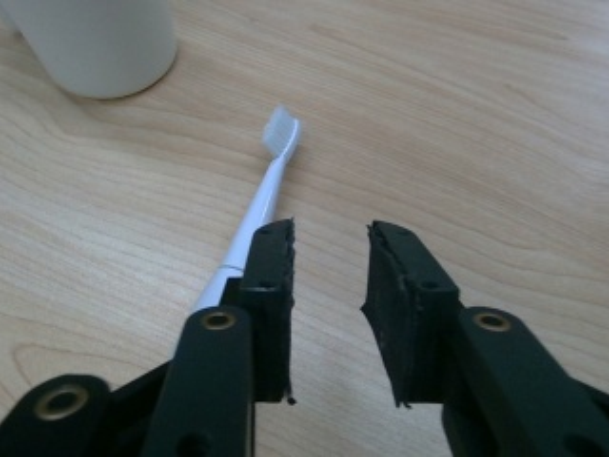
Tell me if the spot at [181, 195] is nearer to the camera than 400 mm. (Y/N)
Y.
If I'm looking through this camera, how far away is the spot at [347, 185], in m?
0.192 m.
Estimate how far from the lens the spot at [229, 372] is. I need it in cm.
6.0 cm.
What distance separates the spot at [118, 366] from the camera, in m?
0.150 m.
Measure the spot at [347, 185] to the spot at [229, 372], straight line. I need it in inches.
5.6 in.
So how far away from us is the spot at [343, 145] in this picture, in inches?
8.0 in.
